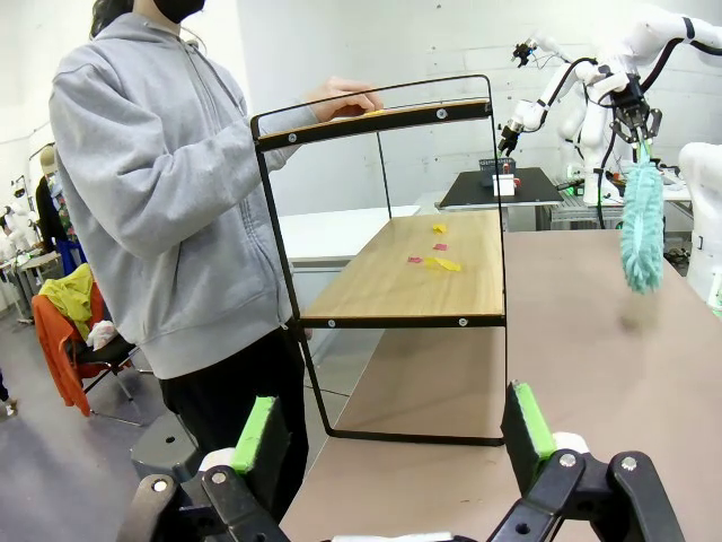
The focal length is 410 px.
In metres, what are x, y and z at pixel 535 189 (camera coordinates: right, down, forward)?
(0.861, -0.441, 1.883)

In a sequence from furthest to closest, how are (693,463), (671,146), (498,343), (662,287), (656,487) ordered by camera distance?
(671,146) → (662,287) → (498,343) → (693,463) → (656,487)

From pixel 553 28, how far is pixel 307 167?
7.560 ft

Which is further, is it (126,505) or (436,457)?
(126,505)

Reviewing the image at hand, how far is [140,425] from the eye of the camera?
178.5 cm

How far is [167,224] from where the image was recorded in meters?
0.426

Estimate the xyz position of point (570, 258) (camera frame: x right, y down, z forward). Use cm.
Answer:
(46.9, -4.5, 84.2)

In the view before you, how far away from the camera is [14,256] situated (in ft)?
10.064

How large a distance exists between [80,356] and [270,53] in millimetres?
1913

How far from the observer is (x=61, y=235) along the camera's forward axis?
253.1 cm

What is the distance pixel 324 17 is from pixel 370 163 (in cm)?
129.2

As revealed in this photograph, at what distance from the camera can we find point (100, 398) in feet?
6.662

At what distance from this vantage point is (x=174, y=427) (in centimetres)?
119.6

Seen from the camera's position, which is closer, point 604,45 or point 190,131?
point 190,131

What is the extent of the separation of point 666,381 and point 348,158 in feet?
9.126

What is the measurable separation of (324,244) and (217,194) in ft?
2.701

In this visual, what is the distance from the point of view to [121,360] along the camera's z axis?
1.779 meters

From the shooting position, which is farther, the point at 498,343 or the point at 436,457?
the point at 498,343

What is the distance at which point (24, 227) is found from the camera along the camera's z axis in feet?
9.876

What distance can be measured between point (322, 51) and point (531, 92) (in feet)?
5.525

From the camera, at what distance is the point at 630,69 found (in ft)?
2.131

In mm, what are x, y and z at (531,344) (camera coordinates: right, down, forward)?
(250, 99, 562)

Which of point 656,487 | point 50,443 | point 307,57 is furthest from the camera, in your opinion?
point 307,57
